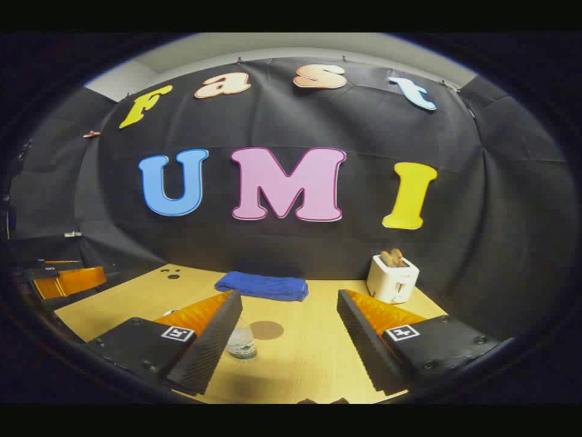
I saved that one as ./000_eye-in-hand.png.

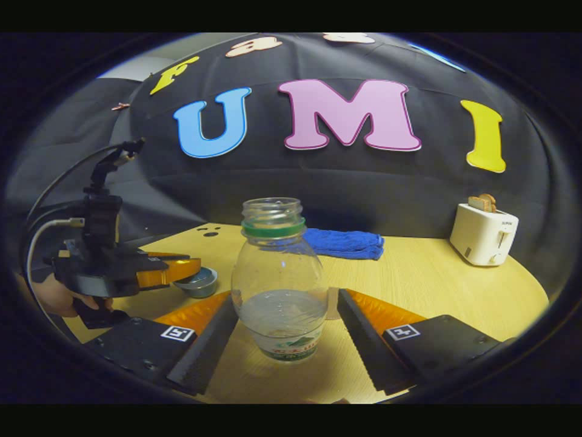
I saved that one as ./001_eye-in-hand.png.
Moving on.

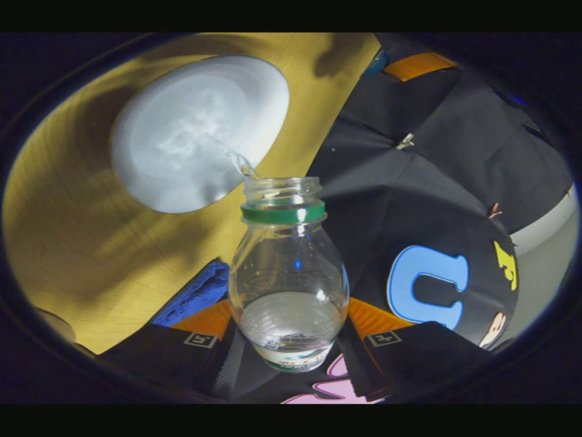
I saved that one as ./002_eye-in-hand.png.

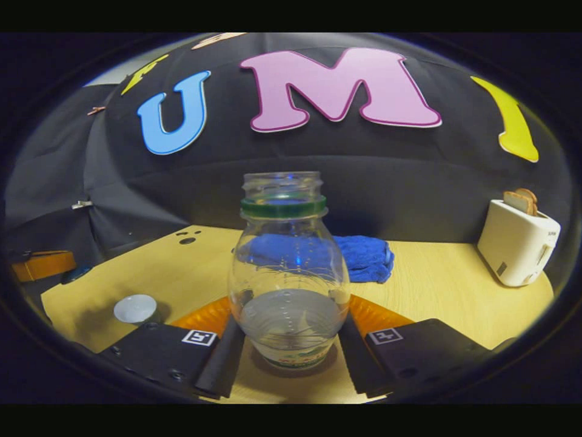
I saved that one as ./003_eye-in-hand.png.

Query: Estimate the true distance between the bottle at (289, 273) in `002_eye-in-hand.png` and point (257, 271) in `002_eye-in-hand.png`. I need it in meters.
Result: 0.015 m
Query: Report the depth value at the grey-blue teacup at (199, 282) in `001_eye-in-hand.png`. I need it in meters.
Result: 0.249 m
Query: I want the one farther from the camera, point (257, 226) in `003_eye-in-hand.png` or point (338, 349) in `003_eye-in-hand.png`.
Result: point (338, 349) in `003_eye-in-hand.png`
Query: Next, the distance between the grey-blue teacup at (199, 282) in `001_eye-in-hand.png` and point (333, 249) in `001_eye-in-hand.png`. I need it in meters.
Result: 0.357 m
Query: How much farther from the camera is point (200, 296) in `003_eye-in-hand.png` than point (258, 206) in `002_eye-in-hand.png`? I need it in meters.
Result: 0.183 m
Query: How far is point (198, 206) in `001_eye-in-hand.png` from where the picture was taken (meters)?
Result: 0.693 m
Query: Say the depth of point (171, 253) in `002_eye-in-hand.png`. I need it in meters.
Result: 0.155 m
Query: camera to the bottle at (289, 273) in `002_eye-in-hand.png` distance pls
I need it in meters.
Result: 0.081 m
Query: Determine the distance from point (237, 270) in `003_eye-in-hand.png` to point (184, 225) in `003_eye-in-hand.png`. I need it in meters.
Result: 0.675 m
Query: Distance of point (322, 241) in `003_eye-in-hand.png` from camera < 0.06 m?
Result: nope
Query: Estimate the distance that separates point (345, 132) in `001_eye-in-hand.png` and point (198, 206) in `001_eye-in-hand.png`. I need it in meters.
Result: 0.627 m
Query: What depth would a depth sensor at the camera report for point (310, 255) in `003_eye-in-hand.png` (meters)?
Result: 0.082 m
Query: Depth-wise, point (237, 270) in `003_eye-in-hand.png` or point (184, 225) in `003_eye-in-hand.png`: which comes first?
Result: point (237, 270) in `003_eye-in-hand.png`
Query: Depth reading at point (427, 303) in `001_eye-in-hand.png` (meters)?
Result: 0.220 m
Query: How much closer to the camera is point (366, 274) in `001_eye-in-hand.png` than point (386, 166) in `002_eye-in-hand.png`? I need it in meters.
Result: 0.206 m
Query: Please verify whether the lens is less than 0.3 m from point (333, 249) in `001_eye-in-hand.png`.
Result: nope
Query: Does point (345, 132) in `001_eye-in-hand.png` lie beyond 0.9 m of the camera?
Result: nope
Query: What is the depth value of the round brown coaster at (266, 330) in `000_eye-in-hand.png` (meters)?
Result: 0.434 m
